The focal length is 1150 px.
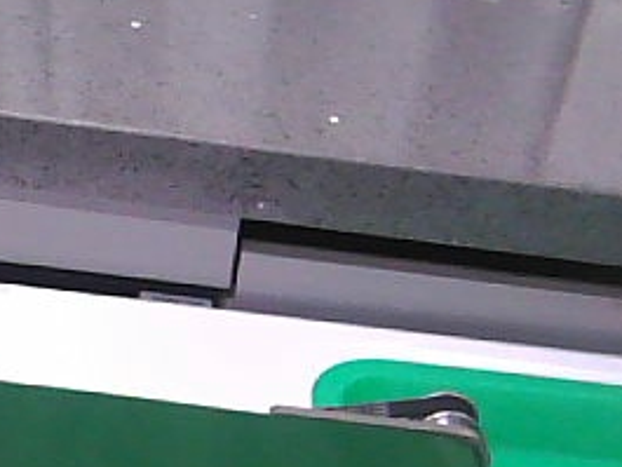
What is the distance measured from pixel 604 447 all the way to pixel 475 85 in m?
0.250

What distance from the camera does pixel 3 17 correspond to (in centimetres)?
67.4

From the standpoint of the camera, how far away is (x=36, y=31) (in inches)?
26.08

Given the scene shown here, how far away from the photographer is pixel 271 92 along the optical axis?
63.8cm

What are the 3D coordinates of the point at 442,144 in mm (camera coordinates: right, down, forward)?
(67, -45, 608)

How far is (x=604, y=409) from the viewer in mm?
531

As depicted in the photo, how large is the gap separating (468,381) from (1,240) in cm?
25.0

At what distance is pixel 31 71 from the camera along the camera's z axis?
0.605m

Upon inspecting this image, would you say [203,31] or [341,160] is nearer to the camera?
[341,160]

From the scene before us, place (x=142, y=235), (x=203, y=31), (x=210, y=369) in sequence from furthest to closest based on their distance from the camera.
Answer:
1. (x=203, y=31)
2. (x=142, y=235)
3. (x=210, y=369)

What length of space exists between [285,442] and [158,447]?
0.045 m

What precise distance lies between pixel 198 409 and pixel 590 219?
10.49 inches

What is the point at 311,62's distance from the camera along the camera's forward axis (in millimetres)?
694

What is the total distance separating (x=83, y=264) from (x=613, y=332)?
28.6 centimetres

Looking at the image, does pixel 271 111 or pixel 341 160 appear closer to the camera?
pixel 341 160

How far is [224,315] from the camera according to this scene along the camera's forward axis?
0.605 m

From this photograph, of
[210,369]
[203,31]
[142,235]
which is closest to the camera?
[210,369]

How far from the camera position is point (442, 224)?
1.937 ft

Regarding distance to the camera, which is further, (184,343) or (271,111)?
(271,111)

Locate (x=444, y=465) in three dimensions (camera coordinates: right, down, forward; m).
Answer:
(0.046, 0.080, 0.399)

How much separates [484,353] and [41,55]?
287 mm

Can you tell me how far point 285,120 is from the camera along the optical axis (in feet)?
1.980

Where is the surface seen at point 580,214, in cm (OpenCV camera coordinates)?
(13.3, -0.9, 58.9)
